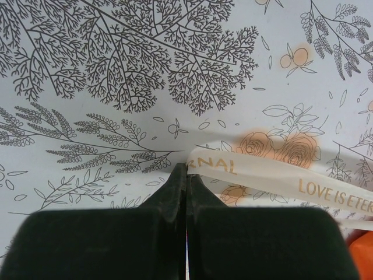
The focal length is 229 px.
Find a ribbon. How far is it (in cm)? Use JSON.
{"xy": [274, 175], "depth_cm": 17.5}
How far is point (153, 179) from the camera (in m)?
0.15
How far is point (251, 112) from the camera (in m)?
0.15
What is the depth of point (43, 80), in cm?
10.8
